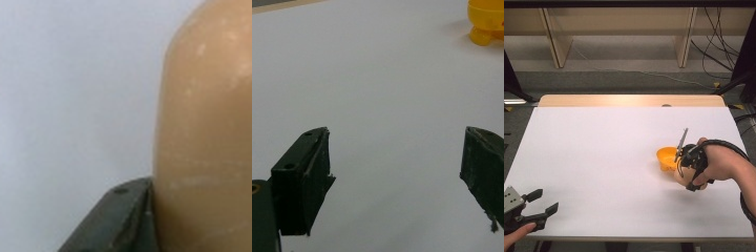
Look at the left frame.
Which sits in front relative to the camera, pixel (x=227, y=28) or pixel (x=134, y=115)? Reply in plain English. Answer: Pixel (x=227, y=28).
Compute the depth of pixel (x=235, y=191) in camera coordinates. I need it in centimeters. Reply in plain English. Answer: About 7.1cm.
Find the real distance, not the image one, between pixel (x=227, y=28) and pixel (x=202, y=195). I need it in centimeters. Reply in plain English. Answer: Roughly 2.7cm in a straight line.
Could you work out the distance between pixel (x=128, y=225) and pixel (x=235, y=191), in centimeters? Reply in plain English. Answer: Straight line: 1.9cm.
Is the gap between the camera and pixel (x=106, y=132) smaller than 9.8cm? Answer: No
What distance separates pixel (x=87, y=244) from pixel (x=106, y=132), in centimeters? Reply in plain English. Answer: Estimated: 11.4cm.
